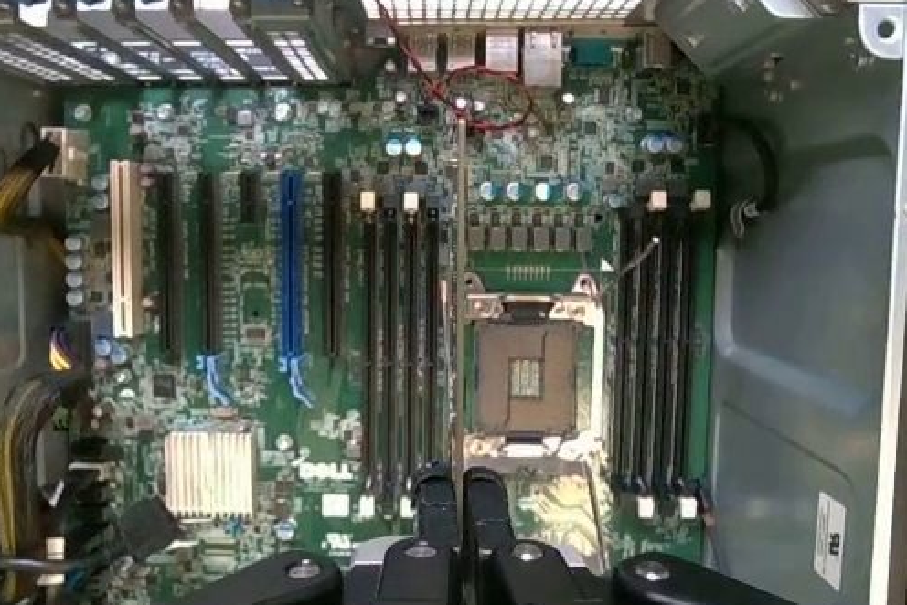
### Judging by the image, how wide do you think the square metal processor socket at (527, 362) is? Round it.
5 centimeters

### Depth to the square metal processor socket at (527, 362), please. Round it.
36 centimeters

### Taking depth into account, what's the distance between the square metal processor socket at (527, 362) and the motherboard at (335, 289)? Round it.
10 centimeters

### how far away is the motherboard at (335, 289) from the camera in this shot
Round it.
36 centimeters

